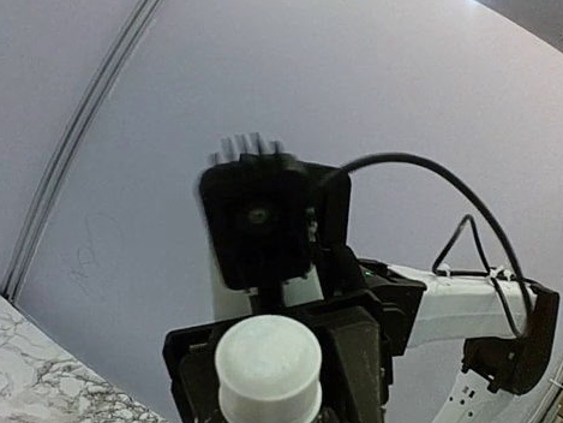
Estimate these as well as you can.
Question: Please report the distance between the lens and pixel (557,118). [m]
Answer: 0.614 m

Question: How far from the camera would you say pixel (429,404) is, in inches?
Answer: 24.4 in

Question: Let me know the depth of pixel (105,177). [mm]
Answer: 709 mm

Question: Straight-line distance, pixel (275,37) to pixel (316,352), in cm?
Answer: 71.1 cm

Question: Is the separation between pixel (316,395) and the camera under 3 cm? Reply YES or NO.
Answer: NO

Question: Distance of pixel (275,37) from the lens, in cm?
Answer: 68.9 cm

